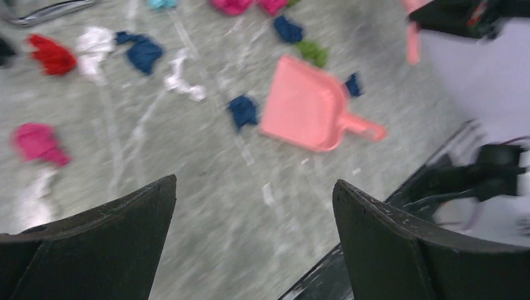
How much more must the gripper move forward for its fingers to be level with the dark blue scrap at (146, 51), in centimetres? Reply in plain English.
The axial distance from the jaws to the dark blue scrap at (146, 51) is 21.9 cm.
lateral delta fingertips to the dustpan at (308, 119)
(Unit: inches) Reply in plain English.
The left/right displacement of the dustpan at (308, 119) relative to the tool tip is 3.0 in to the right.
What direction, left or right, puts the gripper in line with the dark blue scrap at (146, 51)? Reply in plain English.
The dark blue scrap at (146, 51) is positioned to the gripper's left.
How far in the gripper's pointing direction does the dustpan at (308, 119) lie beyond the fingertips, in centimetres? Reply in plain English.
Along where the gripper points, the separation between its tips and the dustpan at (308, 119) is 23.8 cm.
